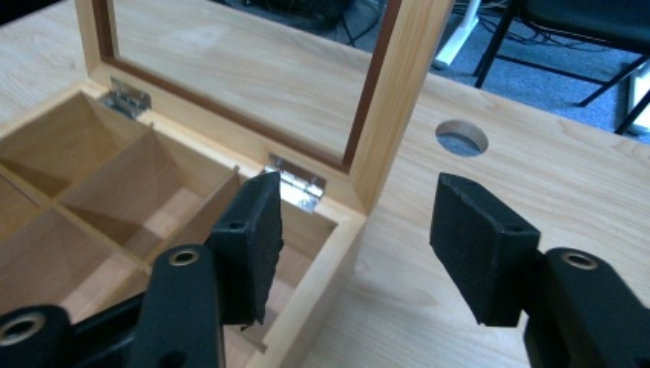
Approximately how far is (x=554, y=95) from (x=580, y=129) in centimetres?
122.3

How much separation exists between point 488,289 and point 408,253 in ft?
0.568

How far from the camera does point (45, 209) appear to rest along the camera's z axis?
0.567ft

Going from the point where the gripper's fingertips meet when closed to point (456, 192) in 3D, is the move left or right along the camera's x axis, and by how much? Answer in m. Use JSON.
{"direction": "right", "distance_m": 0.026}

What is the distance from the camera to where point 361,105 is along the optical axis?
0.157 m

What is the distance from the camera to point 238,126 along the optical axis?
194mm

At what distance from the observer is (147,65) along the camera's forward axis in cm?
22.0

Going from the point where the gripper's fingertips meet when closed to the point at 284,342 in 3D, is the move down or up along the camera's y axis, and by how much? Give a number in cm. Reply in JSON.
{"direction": "down", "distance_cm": 6.0}

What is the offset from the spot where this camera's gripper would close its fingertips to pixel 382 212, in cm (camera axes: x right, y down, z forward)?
(3.7, 1.6, 15.3)

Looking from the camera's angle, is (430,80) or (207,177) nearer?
(207,177)

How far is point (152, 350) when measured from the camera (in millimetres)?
45

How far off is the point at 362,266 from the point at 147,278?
138mm

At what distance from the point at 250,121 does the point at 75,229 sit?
0.120 meters

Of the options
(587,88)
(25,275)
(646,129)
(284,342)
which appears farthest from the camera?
(587,88)

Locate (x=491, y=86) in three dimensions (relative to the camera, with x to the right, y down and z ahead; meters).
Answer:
(0.678, -0.394, 1.347)

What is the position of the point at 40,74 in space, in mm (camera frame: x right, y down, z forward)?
(-305, -118, 356)

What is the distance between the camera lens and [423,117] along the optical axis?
0.334 meters

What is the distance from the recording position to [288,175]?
0.191 meters

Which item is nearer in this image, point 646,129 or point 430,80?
point 430,80

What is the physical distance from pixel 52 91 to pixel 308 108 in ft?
1.044

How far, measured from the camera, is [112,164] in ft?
0.651

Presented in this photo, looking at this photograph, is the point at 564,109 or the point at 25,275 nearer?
the point at 25,275

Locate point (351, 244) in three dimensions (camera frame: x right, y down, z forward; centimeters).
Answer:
(1.4, 3.1, 17.0)

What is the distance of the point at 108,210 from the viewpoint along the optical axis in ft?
0.686

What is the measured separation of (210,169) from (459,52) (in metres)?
1.561

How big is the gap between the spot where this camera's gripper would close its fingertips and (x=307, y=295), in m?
0.061

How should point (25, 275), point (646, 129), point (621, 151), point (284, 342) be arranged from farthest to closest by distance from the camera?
point (646, 129)
point (621, 151)
point (25, 275)
point (284, 342)
